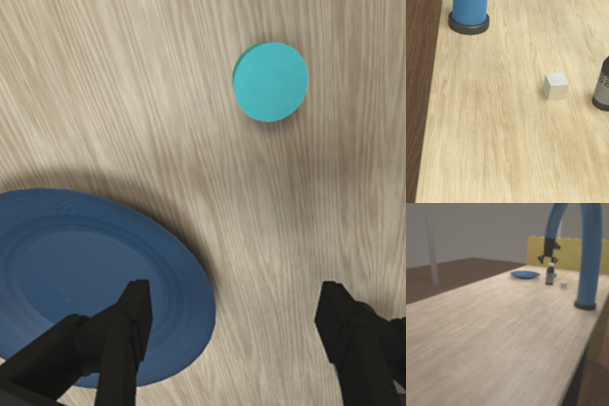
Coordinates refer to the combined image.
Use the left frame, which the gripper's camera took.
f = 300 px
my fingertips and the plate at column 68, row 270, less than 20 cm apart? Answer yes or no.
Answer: yes
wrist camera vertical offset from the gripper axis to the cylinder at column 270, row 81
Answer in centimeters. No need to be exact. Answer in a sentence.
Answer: Jog 8 cm up.
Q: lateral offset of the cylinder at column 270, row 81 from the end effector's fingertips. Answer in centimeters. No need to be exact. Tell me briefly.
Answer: Just about 2 cm to the right.
